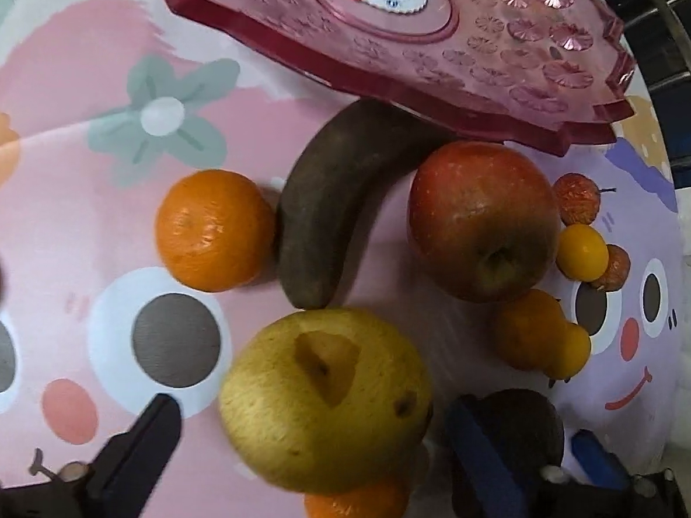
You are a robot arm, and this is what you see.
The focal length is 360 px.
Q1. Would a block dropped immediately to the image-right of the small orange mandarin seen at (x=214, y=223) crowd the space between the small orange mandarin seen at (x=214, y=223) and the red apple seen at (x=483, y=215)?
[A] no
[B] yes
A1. B

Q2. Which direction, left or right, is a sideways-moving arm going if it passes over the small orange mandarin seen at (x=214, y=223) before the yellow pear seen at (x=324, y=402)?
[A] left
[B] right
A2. B

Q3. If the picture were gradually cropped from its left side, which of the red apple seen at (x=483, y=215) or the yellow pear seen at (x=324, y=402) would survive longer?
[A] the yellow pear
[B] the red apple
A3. B

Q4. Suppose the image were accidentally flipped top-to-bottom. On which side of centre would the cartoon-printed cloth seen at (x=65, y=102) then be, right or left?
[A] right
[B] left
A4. B

